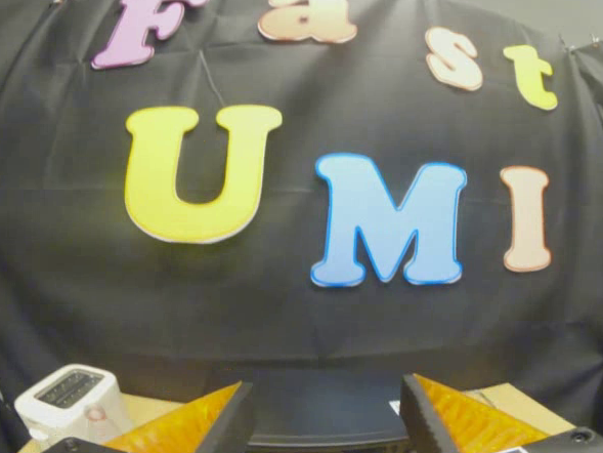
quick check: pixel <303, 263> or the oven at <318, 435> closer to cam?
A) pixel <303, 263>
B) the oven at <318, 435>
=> B)
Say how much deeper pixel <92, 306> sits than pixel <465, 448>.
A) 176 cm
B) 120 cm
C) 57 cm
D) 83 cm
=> C)
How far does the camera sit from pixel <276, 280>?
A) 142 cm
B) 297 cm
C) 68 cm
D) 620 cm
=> C)
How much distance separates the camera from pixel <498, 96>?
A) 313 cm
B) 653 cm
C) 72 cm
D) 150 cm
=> C)
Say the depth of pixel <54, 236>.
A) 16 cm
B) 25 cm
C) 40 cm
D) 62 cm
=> D)
